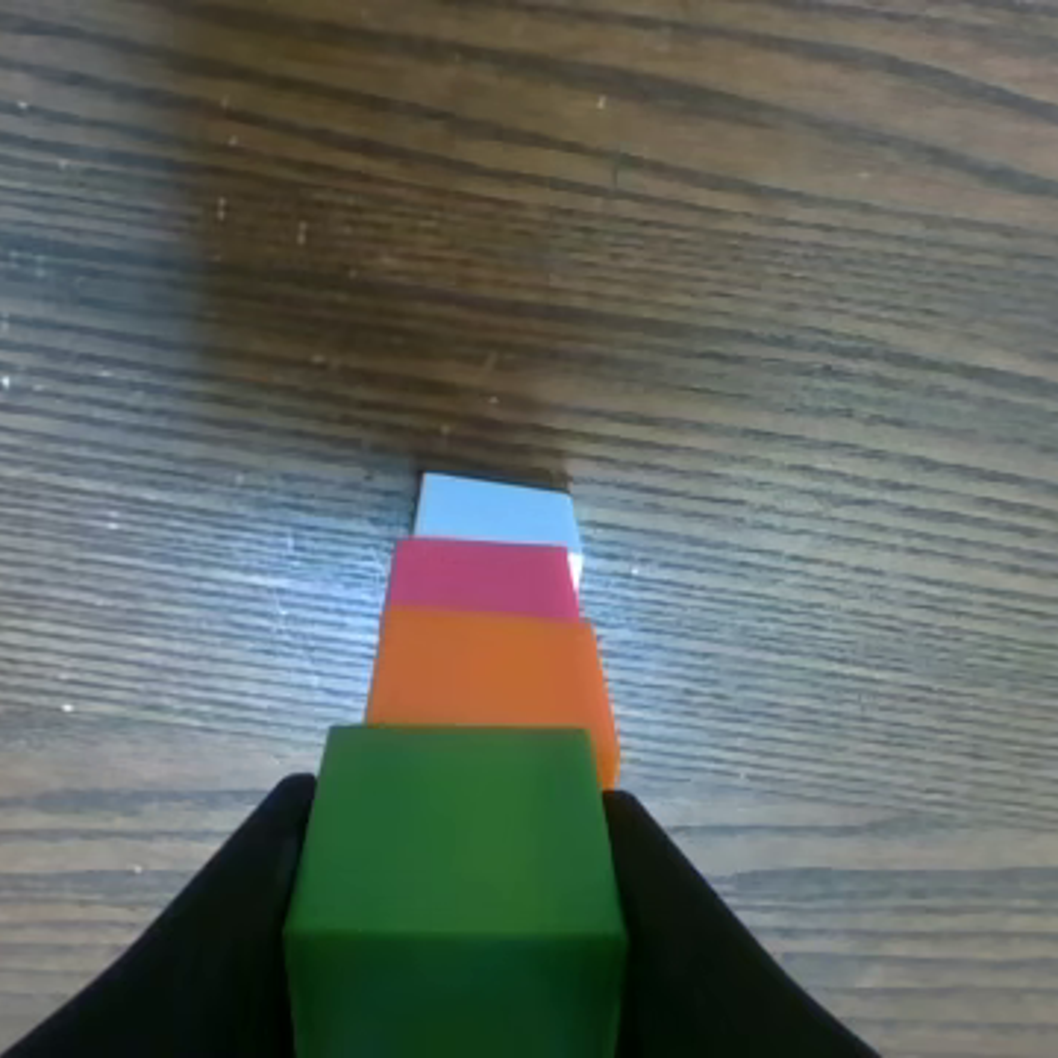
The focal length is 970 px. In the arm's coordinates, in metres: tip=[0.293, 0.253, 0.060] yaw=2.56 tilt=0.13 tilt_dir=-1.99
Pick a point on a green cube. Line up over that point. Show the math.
Green cube: pixel (456, 877)
Spot straight below the gripper: (454, 834)
Error right in the picture: about 0.001 m
Error up in the picture: about 0.011 m (as if seen from straight overhead; perspective puts the point's pixel below the landing spot)
Picture right, in the arm's axes = (cos(yaw), sin(yaw)) = (cos(2.56), sin(2.56)) = (-0.836, 0.549)
Picture up, in the arm's axes = (-sin(yaw), cos(yaw)) = (-0.549, -0.836)
Move = error right * picture right + error up * picture up = 0.001 * (-0.836, 0.549) + 0.011 * (-0.549, -0.836) = (-0.007, -0.009) m
Goal = tip + move = (0.293, 0.253) + (-0.007, -0.009) = (0.286, 0.244) m
Distance to move = sqrt((-0.007)^2 + (-0.009)^2) = 0.011 m
Already lined up (within 0.02 m)? 0.011 < 0.02, so yes
